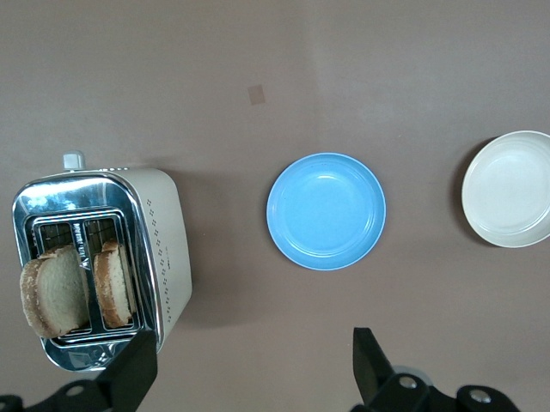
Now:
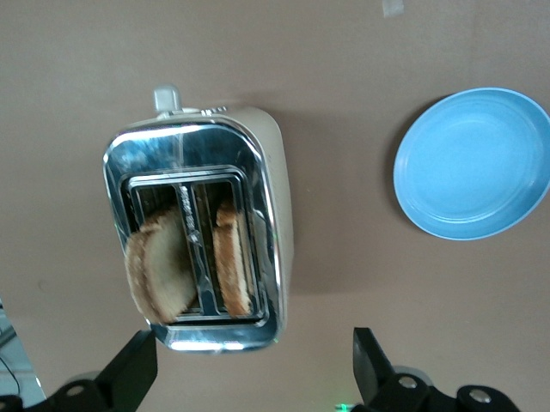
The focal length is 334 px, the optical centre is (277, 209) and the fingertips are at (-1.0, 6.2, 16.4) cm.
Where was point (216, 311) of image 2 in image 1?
[103, 328]
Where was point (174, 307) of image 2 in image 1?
[64, 324]
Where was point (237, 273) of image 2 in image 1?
[112, 286]
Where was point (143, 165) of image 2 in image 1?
[44, 207]
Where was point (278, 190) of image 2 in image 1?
[166, 230]
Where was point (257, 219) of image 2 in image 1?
[134, 247]
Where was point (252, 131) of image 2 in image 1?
[131, 182]
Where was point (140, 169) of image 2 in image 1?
[41, 210]
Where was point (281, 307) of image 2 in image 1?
[158, 322]
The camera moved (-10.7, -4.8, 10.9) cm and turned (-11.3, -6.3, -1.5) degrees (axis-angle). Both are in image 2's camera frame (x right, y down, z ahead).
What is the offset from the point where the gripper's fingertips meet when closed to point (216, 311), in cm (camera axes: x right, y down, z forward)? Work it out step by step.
Same point in image 1: (103, 328)
Lens distortion: small
Without the rotation = (103, 328) rotated by (11.3, 6.3, 1.5) degrees = (152, 250)
Parallax in x = 152 - 216 = -64 px
Pixels from centre = 152 - 277 = -125 px
Depth = (focal length · move right - pixels from centre · move ahead) / parallax = (334 · (-10.7) - (-125) · 10.9) / (-64) = (-3573.8 - (-1362.5)) / (-64) = -2211.3 / (-64) = 34.6 cm
Right of the camera = (x - centre x) · depth / focal length = (216 - 277) · 34.6 / 334 = -6.3 cm
Down from the camera = (y - centre y) · depth / focal length = (311 - 209) · 34.6 / 334 = 10.6 cm
Offset = (right, down, depth) - fingertips = (-6.3, 10.6, 34.6) - (-1.0, 6.2, 16.4) = (-5.3, 4.4, 18.2) cm
Would closing now pinch that exact spot? no
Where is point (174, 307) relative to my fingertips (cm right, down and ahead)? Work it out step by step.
Same point in image 1: (64, 324)
Lens distortion: small
Without the rotation = (64, 324) rotated by (11.3, 6.3, 1.5) degrees = (118, 245)
Parallax in y = 245 - 307 = -62 px
Pixels from centre = 245 - 209 = 36 px
Depth = (focal length · move down - pixels from centre · move ahead) / parallax = (334 · (-4.8) - 36 · 10.9) / (-62) = (-1603.2 - 392.4) / (-62) = -1995.6 / (-62) = 32.2 cm
Right of the camera = (x - centre x) · depth / focal length = (174 - 277) · 32.2 / 334 = -9.9 cm
Down from the camera = (y - centre y) · depth / focal length = (307 - 209) · 32.2 / 334 = 9.4 cm
Offset = (right, down, depth) - fingertips = (-9.9, 9.4, 32.2) - (-1.0, 6.2, 16.4) = (-8.9, 3.2, 15.8) cm
Would closing now pinch that exact spot? no
